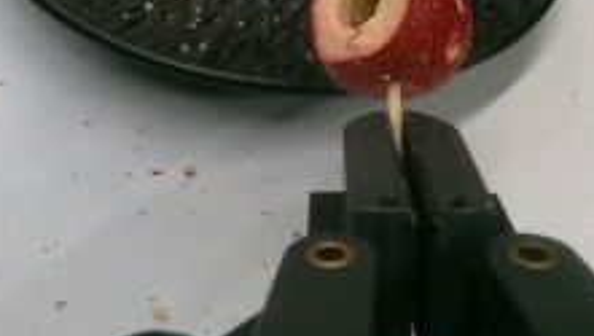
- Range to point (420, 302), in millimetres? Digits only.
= 80
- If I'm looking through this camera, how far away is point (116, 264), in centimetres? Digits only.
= 14.6
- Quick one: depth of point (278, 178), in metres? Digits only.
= 0.163
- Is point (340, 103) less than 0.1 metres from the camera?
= No
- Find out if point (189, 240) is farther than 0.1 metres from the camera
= Yes
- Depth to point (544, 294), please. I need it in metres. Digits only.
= 0.062
